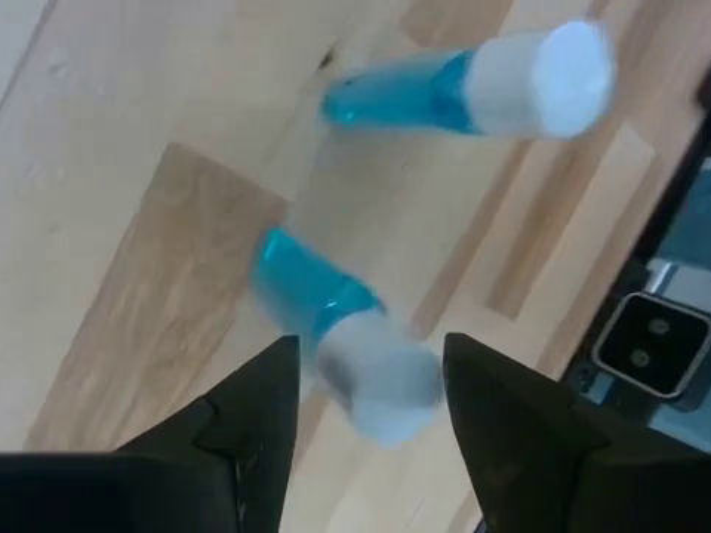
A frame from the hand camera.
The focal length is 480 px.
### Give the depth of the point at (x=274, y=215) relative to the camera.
The camera is 6.6 inches from the point at (x=274, y=215).

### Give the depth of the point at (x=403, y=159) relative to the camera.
The camera is 7.3 inches from the point at (x=403, y=159).

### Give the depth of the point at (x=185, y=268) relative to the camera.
The camera is 6.3 inches from the point at (x=185, y=268).

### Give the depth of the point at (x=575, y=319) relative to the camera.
The camera is 10.1 inches from the point at (x=575, y=319).

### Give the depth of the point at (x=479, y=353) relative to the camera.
The camera is 3.7 inches from the point at (x=479, y=353).

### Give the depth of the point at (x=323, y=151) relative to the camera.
The camera is 6.7 inches from the point at (x=323, y=151).

